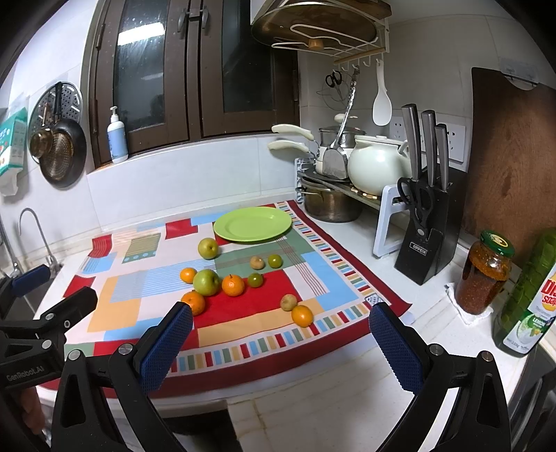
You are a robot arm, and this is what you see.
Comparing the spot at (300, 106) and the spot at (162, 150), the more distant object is the spot at (300, 106).
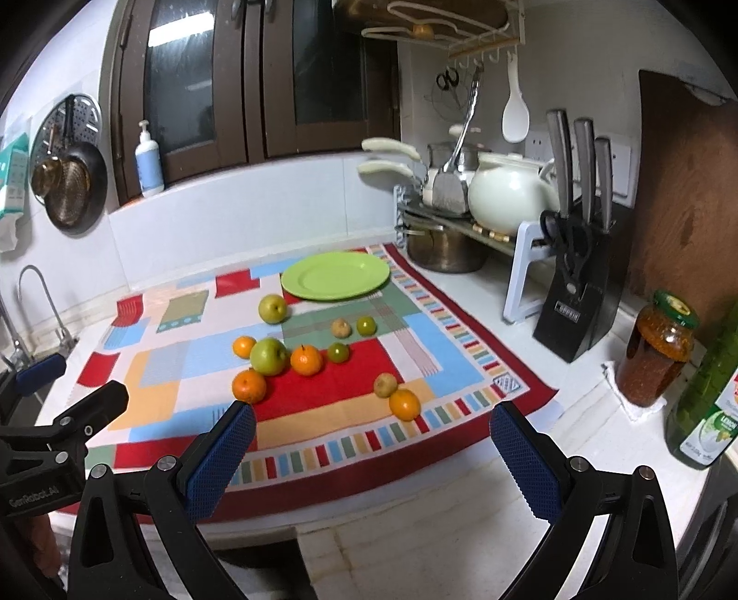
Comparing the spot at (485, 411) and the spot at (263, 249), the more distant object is the spot at (263, 249).
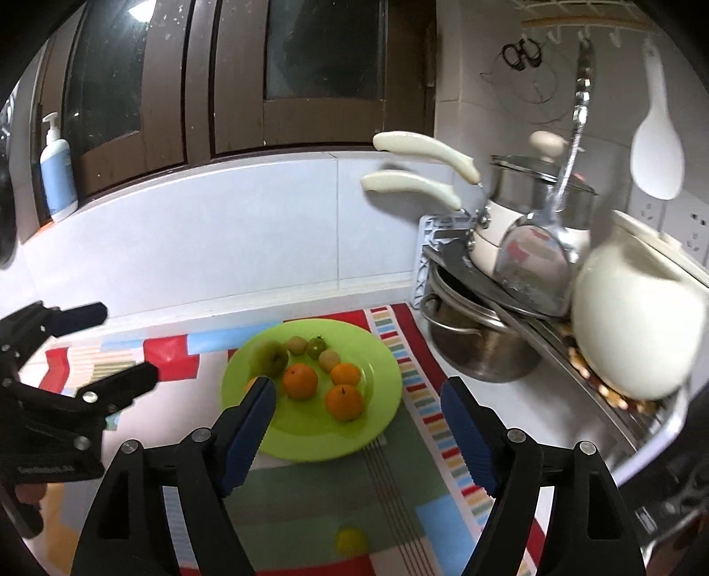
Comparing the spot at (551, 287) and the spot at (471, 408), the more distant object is the spot at (551, 287).
